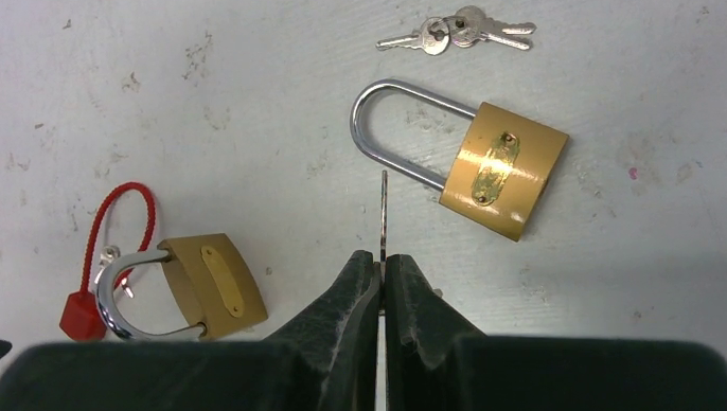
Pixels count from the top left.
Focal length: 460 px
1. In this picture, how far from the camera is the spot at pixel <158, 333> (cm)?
The depth is 35.7 cm.
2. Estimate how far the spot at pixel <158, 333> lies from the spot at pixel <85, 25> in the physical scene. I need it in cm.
It comes to 25.5 cm.
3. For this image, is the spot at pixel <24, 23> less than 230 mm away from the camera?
no
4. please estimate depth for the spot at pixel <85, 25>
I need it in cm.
Depth: 38.5 cm.
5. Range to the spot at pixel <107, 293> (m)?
0.251 m, roughly.
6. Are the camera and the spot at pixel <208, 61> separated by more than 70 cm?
no
